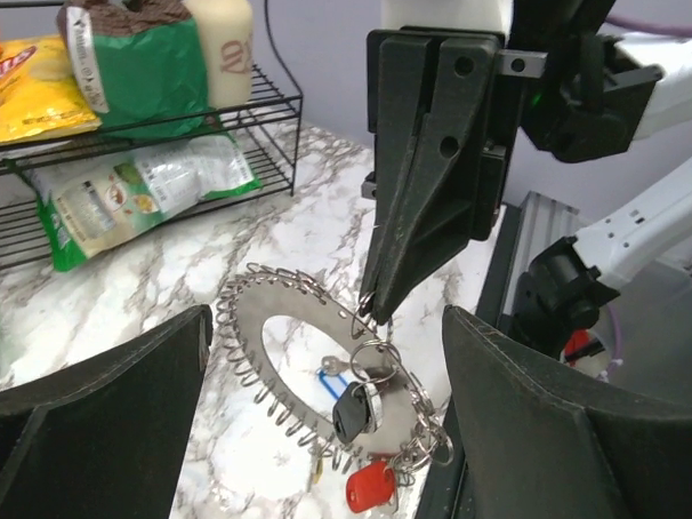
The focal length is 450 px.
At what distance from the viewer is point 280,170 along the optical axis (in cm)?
71.5

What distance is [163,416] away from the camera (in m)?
0.109

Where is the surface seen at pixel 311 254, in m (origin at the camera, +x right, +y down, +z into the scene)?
(-0.048, -0.007, 0.623)

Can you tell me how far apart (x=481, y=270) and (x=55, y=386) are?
637mm

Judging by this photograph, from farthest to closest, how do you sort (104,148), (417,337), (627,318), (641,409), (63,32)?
(627,318) > (417,337) > (104,148) > (63,32) > (641,409)

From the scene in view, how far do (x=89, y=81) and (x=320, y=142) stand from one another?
1.430 feet

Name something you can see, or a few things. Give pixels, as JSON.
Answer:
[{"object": "keyring", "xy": [246, 324]}]

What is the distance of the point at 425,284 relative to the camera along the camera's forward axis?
2.053 feet

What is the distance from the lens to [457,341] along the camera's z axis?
0.431 feet

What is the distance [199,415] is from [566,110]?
0.418 metres

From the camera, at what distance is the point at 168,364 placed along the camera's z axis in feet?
0.366

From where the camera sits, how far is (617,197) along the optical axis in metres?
0.743

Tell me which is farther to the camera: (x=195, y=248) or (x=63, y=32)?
(x=195, y=248)

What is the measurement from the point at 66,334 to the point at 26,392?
1.563 feet

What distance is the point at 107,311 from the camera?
20.02 inches

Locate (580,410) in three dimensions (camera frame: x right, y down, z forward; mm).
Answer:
(34, 22, 65)

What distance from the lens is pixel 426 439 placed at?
0.705 ft
